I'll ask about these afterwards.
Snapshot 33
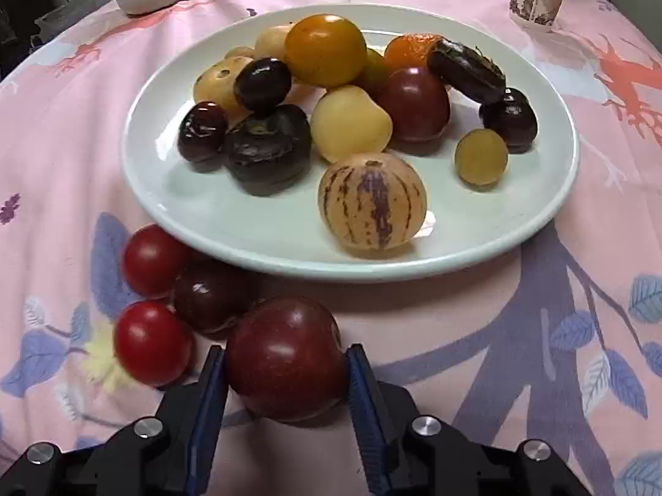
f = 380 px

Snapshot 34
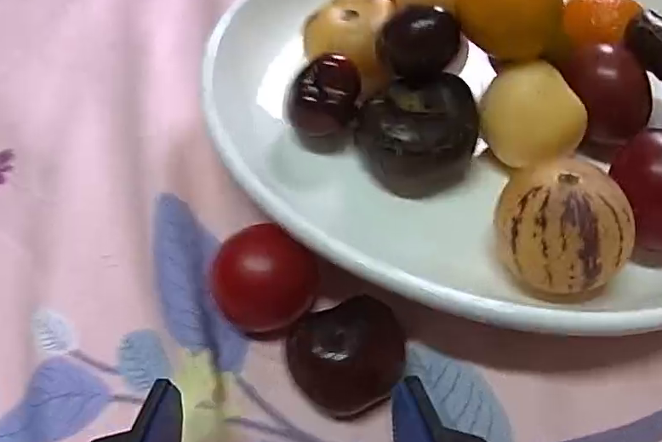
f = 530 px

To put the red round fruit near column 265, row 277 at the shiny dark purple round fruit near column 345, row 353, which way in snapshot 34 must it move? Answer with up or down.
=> down
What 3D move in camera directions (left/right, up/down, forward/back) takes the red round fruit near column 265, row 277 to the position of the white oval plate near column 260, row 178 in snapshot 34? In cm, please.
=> left 0.2, up 3.0 and forward 1.4
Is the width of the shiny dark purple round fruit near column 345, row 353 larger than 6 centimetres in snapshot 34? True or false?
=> False.
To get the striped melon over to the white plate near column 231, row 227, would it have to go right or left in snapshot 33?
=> left
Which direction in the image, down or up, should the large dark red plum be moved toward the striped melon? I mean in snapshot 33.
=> up
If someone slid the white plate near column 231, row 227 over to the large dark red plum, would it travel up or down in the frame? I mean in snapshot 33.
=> down
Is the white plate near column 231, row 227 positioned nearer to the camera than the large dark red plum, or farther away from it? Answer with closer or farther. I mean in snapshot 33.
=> farther
